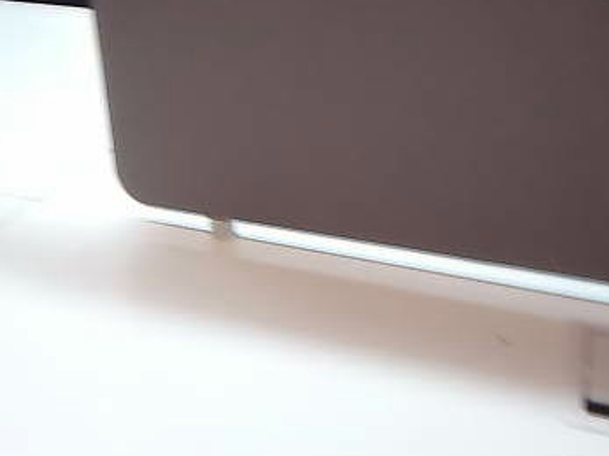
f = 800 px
**Question:** Who is nearer to the camera, the point at <332, 55> or the point at <50, 60>?
**Answer:** the point at <332, 55>

**Question:** Who is nearer to the camera, the point at <450, 237> or the point at <604, 28>?
**Answer:** the point at <604, 28>

**Question:** What is the depth value of the point at <237, 348>?
**Answer:** 590 millimeters

**Question:** Report the depth value at the point at <460, 51>.
**Answer:** 571 millimeters

**Question:** The point at <488, 223>: less than 1000 millimeters from camera? Answer yes or no.
**Answer:** yes

